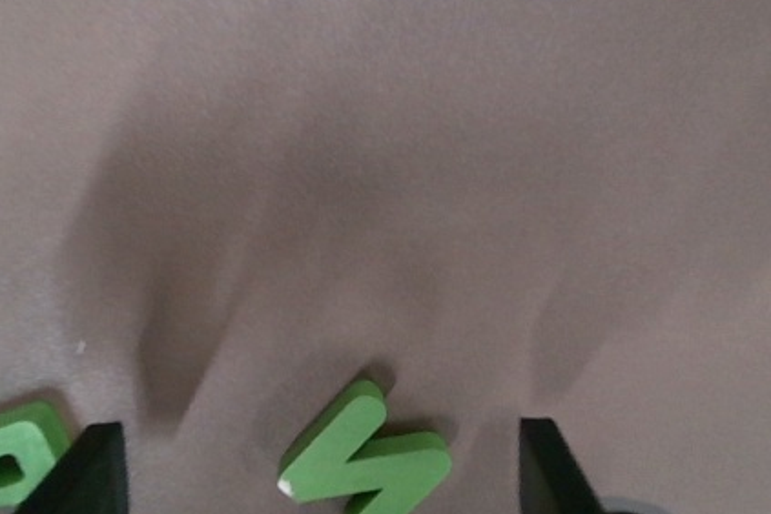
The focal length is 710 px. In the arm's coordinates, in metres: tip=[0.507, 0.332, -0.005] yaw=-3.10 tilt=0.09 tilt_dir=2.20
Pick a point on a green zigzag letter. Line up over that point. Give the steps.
Green zigzag letter: at (370, 463)
Where the gripper would land: (322, 436)
Offset right in the image ~ 0.011 m
Offset up in the image ~ -0.003 m
Image right, in the arm's axes = (cos(yaw), sin(yaw)) = (cos(-3.10), sin(-3.10)) = (-0.999, -0.042)
Image up, in the arm's axes = (-sin(yaw), cos(yaw)) = (0.042, -0.999)
Move = offset right * image right + offset up * image up = 0.011 * (-0.999, -0.042) + (-0.003) * (0.042, -0.999) = (-0.011, 0.003) m
New position = tip + move = (0.507, 0.332) + (-0.011, 0.003) = (0.496, 0.335) m
Length of the move = sqrt((-0.011)**2 + 0.003**2) = 0.011 m
Already lined up (within 0.02 m)? 0.011 < 0.02, so yes
